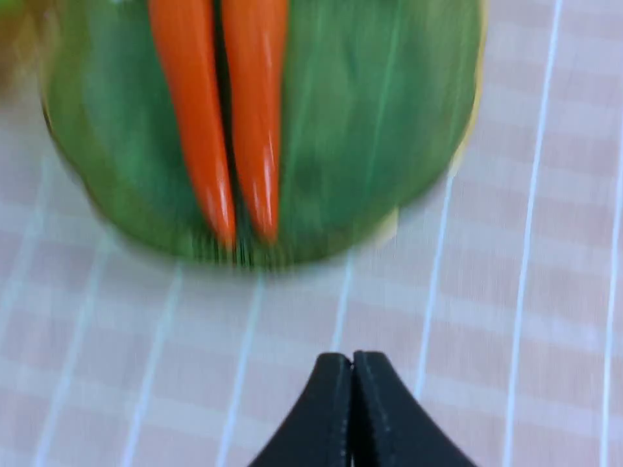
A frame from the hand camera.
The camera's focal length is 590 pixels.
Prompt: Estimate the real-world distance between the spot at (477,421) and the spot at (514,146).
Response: 15.7 cm

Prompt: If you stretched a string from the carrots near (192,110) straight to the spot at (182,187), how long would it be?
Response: 4.4 cm

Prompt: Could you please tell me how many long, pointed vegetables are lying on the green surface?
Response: Two of them

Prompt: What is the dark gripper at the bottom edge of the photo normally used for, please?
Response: It is normally used for grasping and picking up objects.

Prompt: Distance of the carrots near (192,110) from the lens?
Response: 32.5 cm

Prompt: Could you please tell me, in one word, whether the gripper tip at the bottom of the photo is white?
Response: Black

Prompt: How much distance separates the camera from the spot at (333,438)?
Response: 8.3 cm

